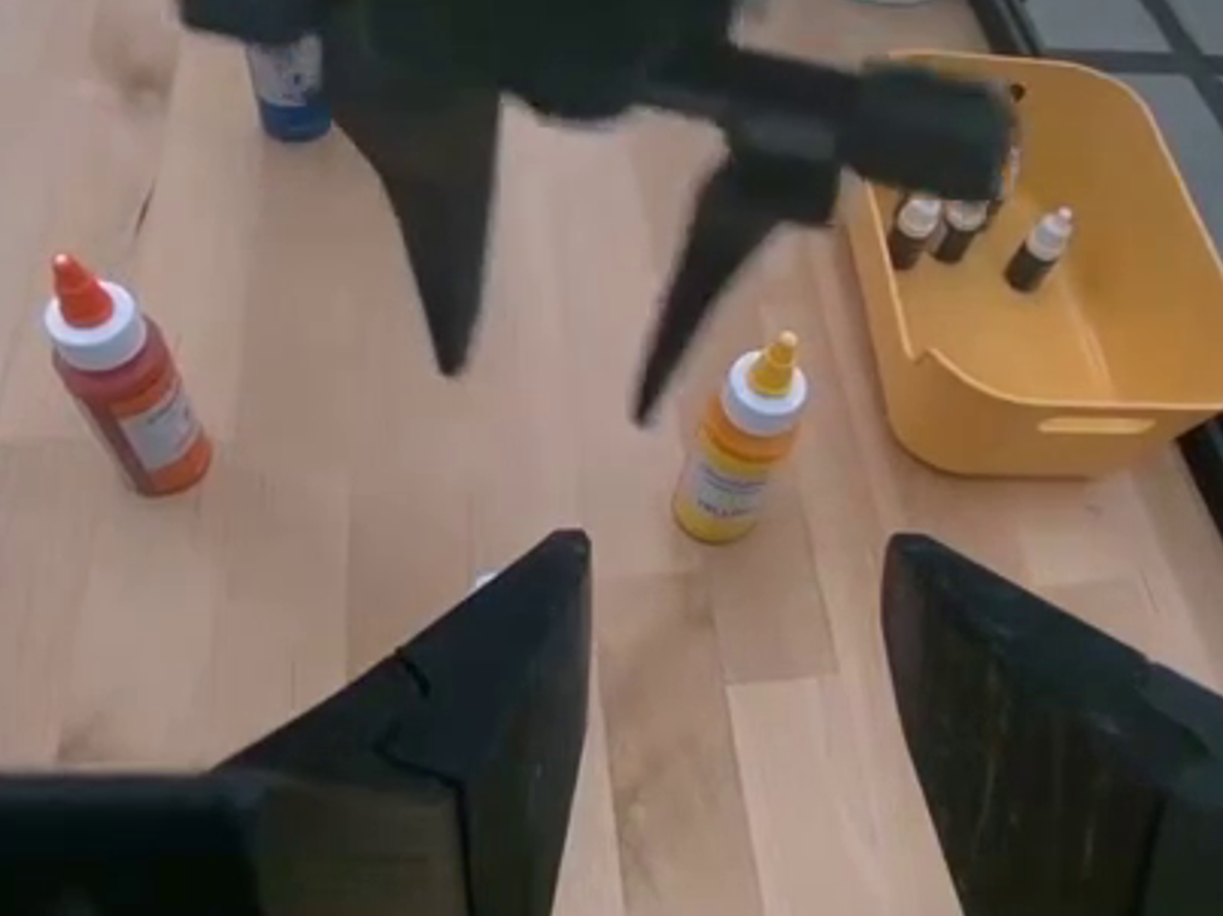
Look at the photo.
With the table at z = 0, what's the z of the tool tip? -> 26.3 cm.
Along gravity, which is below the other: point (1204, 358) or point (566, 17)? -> Point (1204, 358).
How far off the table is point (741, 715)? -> 0.0 cm.
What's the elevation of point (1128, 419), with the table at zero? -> 6.7 cm.
